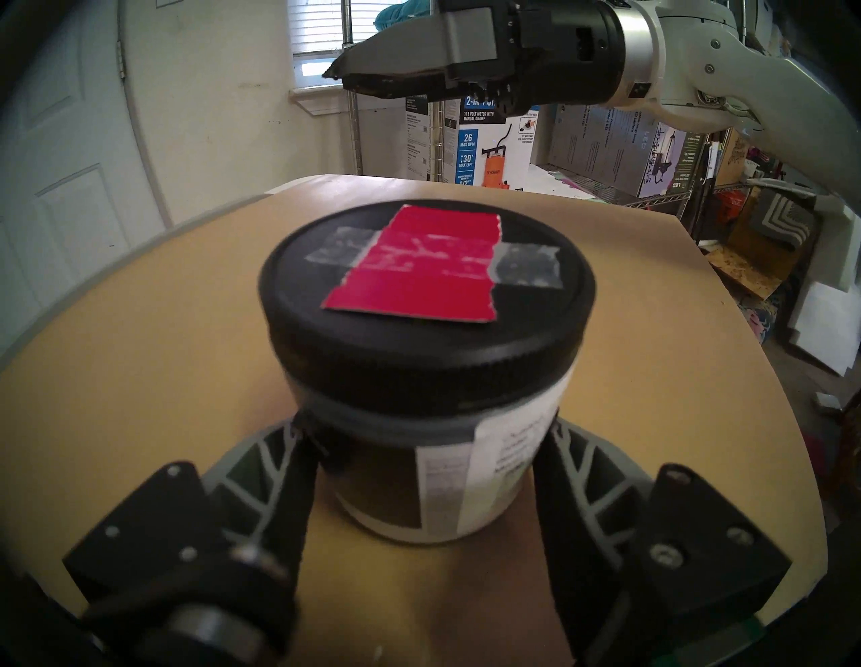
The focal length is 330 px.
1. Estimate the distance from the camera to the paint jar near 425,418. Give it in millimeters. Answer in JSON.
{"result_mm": 54}
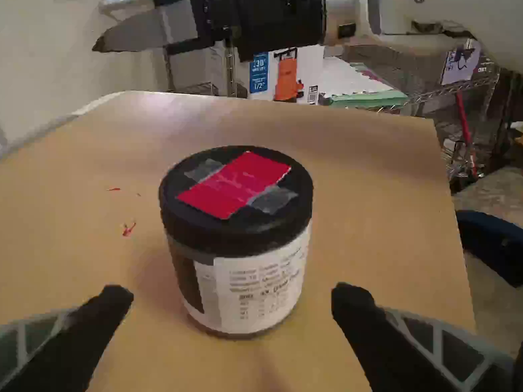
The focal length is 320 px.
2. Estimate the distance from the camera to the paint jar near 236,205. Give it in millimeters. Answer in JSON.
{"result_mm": 135}
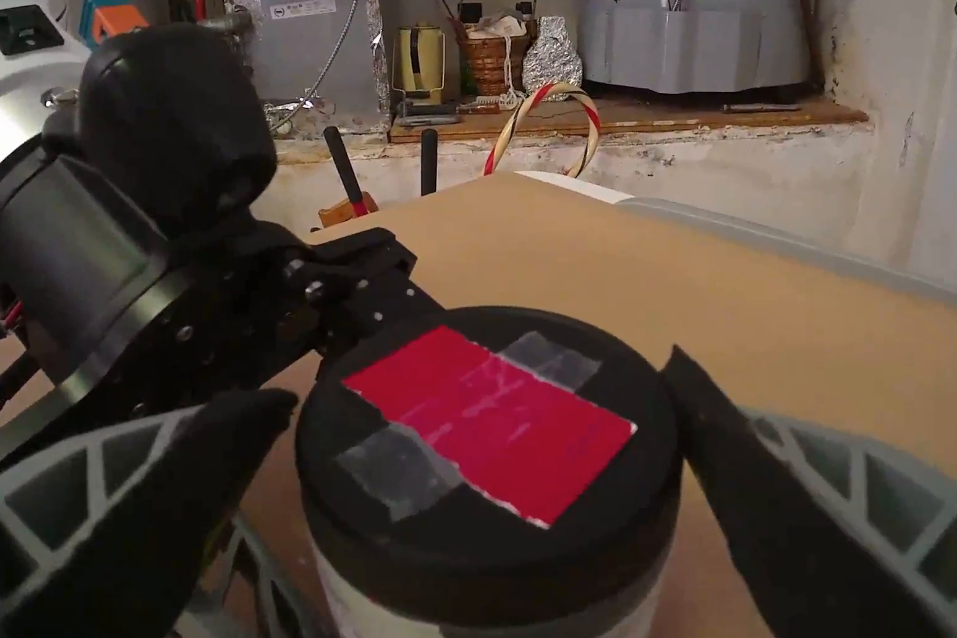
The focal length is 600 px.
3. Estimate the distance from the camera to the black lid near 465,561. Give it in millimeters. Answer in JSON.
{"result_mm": 80}
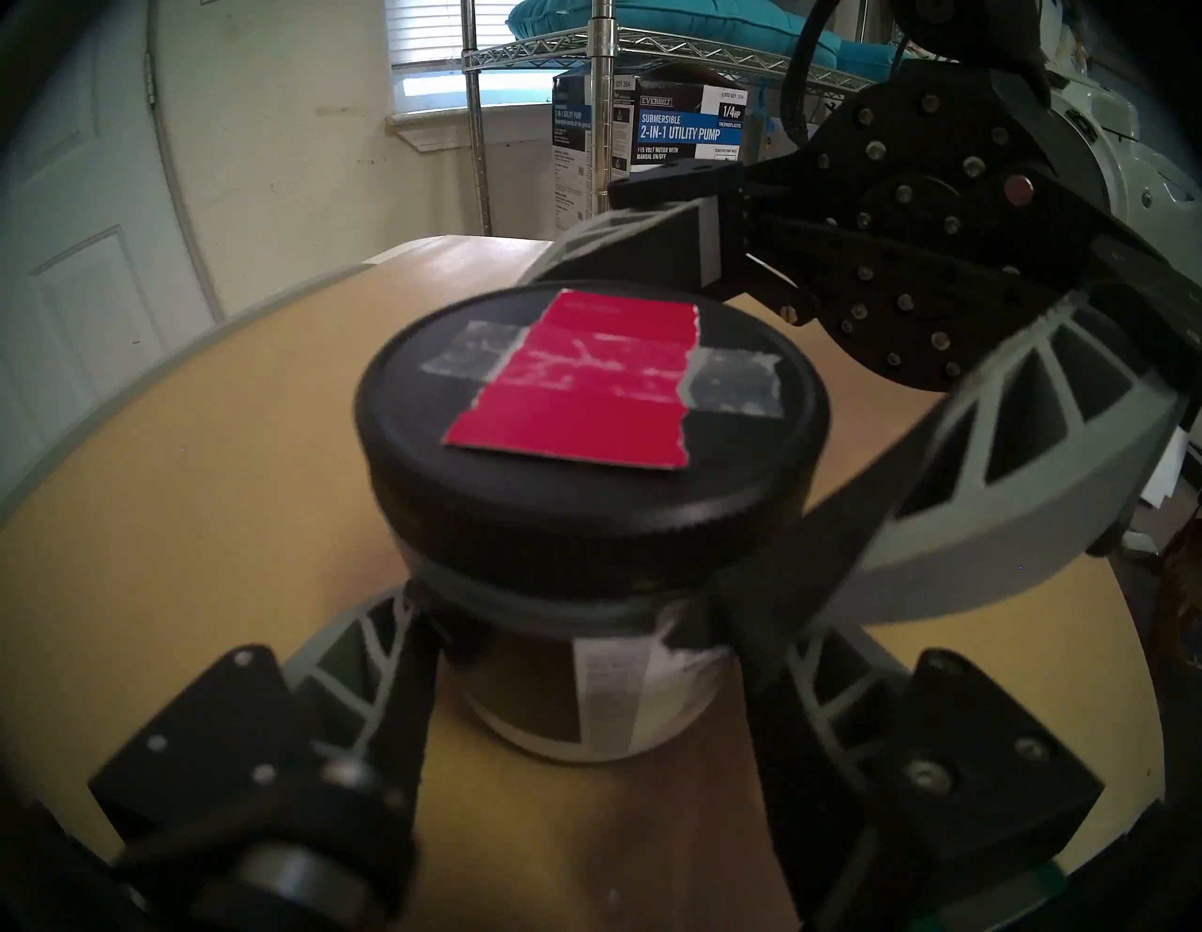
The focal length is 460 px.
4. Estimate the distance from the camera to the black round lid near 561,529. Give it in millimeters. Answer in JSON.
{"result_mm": 50}
